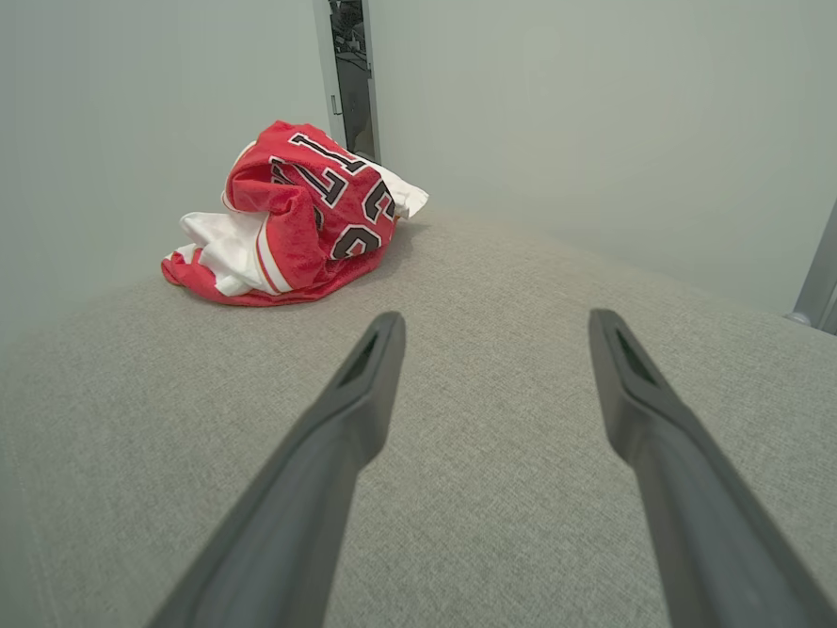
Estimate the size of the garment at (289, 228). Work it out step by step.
Physical span ≈ 15.9 cm
Edges: (234, 303), (347, 152)
Span in pixels = √((347 − 234)² + (303 − 152)²) = 189 px
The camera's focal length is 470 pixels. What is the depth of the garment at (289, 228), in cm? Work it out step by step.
Distance from the camera = focal length × physical span ÷ span in pixels = 470 × 15.9 ÷ 189 = 39.5 cm
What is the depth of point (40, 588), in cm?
22.0
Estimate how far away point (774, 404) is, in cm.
28.4
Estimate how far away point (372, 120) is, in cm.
115.0
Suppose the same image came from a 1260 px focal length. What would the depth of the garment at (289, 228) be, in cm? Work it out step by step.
Distance from the camera = focal length × physical span ÷ span in pixels = 1260 × 15.9 ÷ 189 = 106.0 cm
